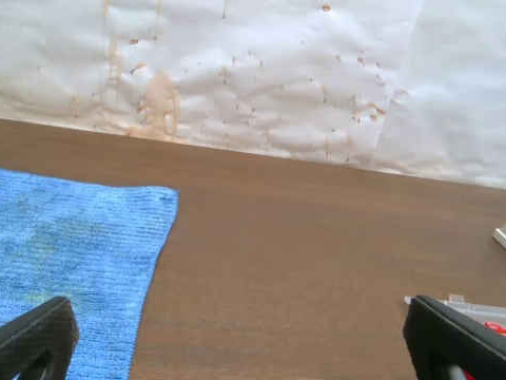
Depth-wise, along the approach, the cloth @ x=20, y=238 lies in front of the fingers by 207 mm.
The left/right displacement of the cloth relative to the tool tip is 233 mm left.
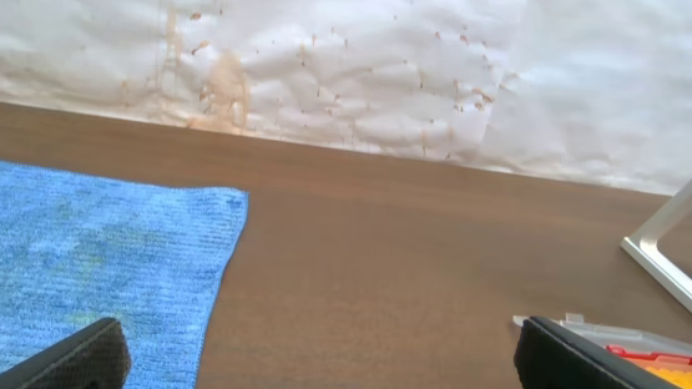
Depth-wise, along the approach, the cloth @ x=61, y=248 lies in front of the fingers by 207 mm.
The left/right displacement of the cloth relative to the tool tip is 233 mm left.
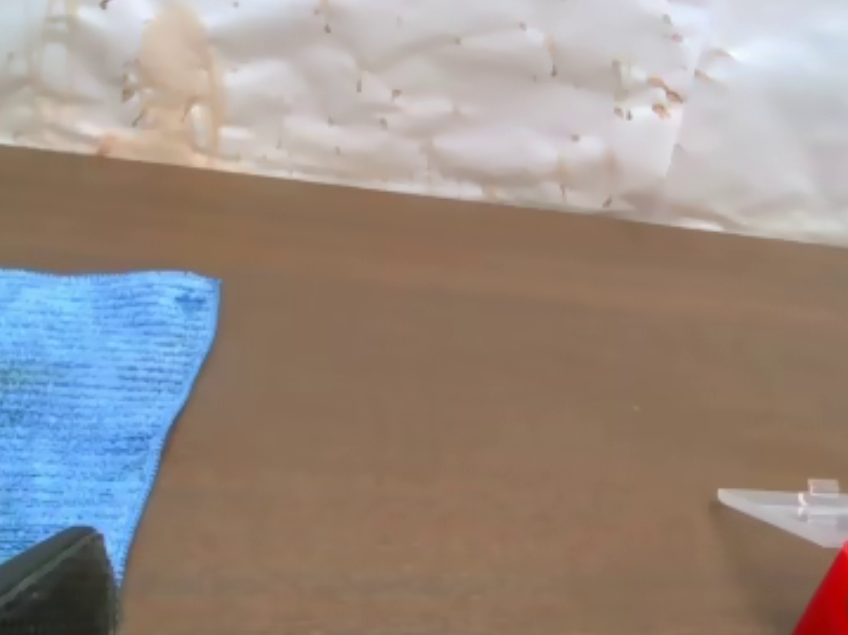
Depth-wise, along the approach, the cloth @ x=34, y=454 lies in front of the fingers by 171 mm.
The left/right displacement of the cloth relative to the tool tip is 192 mm left.
